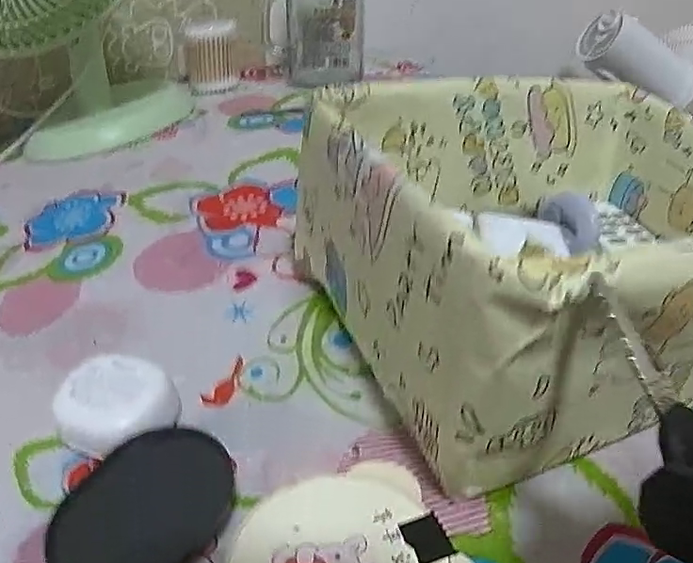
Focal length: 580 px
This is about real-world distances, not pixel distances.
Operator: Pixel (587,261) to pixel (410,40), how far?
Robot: Approximately 67.1 centimetres
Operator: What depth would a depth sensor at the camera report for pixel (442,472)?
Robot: Approximately 18.0 centimetres
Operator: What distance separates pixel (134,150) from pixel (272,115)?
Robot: Approximately 12.5 centimetres
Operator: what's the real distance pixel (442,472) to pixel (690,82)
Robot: Approximately 73.7 centimetres
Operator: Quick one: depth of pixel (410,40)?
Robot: Approximately 72.1 centimetres
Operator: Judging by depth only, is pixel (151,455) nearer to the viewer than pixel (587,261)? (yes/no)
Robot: No
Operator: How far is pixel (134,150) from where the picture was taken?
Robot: Approximately 46.4 centimetres
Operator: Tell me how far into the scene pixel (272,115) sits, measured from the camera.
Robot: Approximately 50.9 centimetres
